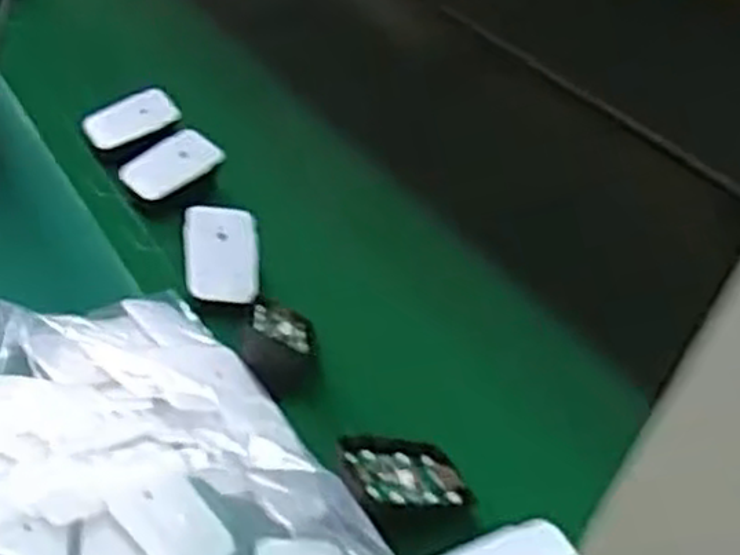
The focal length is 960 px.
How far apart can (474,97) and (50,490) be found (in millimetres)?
1383

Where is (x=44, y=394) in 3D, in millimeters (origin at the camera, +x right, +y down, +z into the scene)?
(-170, 64, 490)

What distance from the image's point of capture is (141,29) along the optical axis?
97.9 centimetres

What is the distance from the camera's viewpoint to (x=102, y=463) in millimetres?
475

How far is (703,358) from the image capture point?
25.0cm

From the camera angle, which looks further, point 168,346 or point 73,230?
point 73,230

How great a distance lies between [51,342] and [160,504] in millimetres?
101

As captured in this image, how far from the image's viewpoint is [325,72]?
5.862 feet

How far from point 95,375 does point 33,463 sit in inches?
2.29

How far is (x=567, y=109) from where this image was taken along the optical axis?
1.718m

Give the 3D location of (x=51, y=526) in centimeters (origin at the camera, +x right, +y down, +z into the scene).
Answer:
(-15.1, 12.2, 45.1)

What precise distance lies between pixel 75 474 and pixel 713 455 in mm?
307

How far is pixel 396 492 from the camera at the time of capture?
0.516 meters

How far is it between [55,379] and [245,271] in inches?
6.55

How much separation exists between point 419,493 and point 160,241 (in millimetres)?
287

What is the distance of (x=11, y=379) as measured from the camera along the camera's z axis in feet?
1.619

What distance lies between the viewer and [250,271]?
2.055 ft

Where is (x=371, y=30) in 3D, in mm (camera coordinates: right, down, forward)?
(-5, -432, 1737)

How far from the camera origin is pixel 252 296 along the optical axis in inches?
24.24
